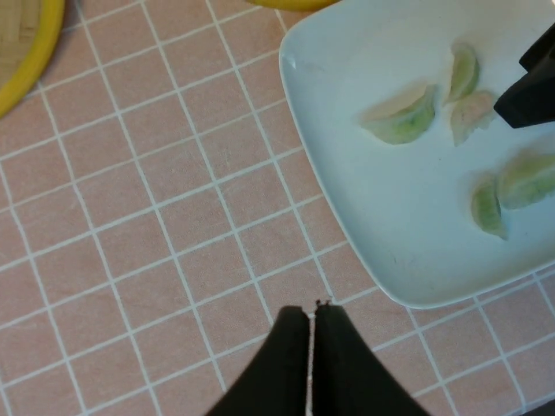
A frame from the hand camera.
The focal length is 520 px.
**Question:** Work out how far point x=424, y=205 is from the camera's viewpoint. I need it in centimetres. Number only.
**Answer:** 38.1

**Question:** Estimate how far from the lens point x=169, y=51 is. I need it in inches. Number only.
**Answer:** 16.3

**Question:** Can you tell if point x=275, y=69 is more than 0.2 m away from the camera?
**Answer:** Yes.

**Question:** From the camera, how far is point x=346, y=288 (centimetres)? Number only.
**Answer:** 37.8

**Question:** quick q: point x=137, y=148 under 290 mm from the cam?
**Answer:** No.

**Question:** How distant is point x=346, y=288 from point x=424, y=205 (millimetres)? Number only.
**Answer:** 84

